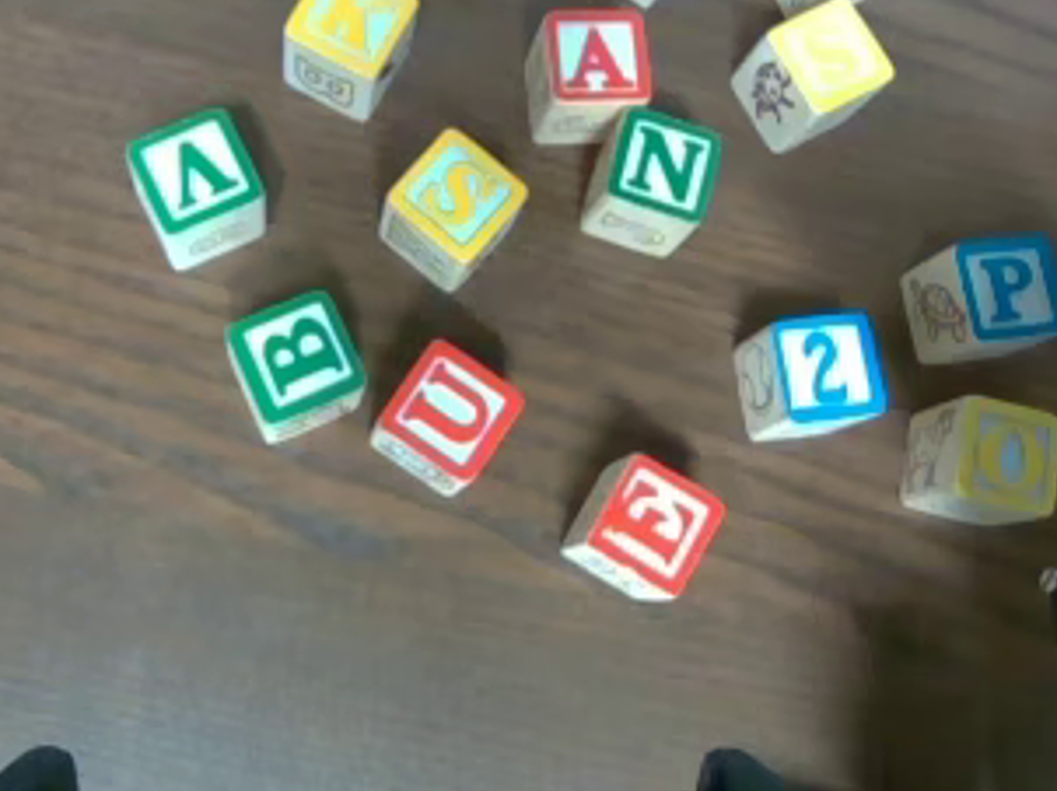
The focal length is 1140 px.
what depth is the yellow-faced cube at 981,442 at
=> 31.7 centimeters
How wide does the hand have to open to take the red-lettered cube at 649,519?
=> 3.3 centimeters
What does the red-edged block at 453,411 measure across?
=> 2.9 centimeters
